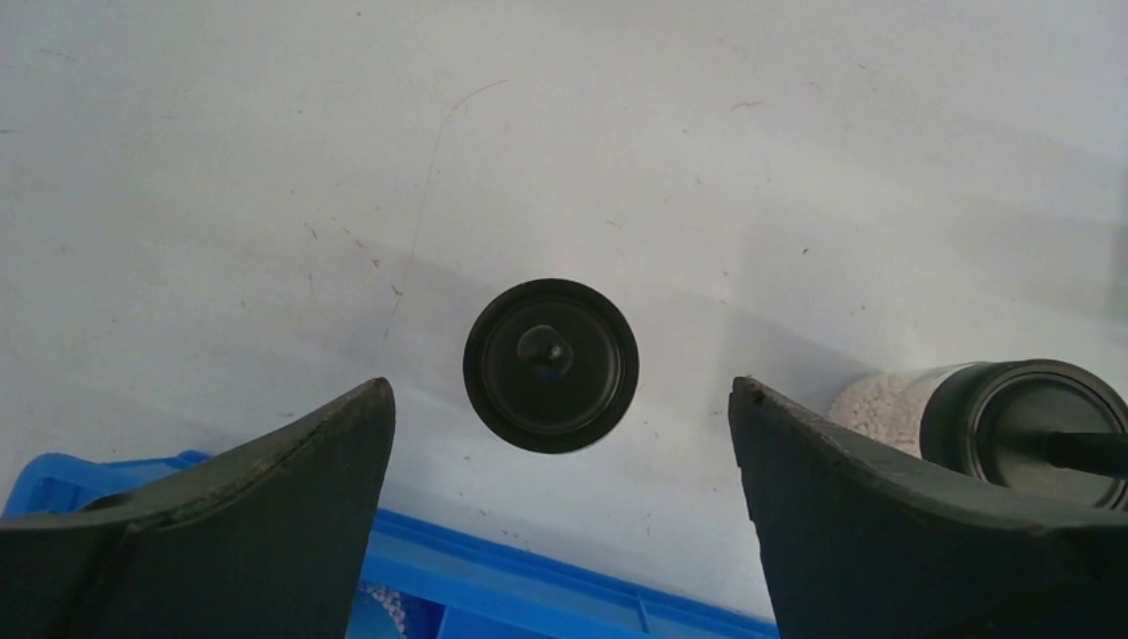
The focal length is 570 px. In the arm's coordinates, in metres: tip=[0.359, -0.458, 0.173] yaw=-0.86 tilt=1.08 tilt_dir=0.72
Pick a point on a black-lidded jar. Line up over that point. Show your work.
Black-lidded jar: pixel (550, 364)
Going straight down, the gripper lands at: (566, 401)
Offset right in the picture ~ -0.003 m
Offset up in the picture ~ 0.008 m
Picture right, in the arm's axes = (cos(yaw), sin(yaw)) = (cos(-0.86), sin(-0.86)) = (0.652, -0.758)
Picture up, in the arm's axes = (-sin(yaw), cos(yaw)) = (0.758, 0.652)
Move = offset right * picture right + offset up * picture up = -0.003 * (0.652, -0.758) + 0.008 * (0.758, 0.652) = (0.004, 0.007) m
New position = tip + move = (0.359, -0.458) + (0.004, 0.007) = (0.363, -0.451) m
Length of the move = sqrt(0.004**2 + 0.007**2) = 0.008 m
Lined up before moving (within 0.02 m)? 0.008 < 0.02, so yes
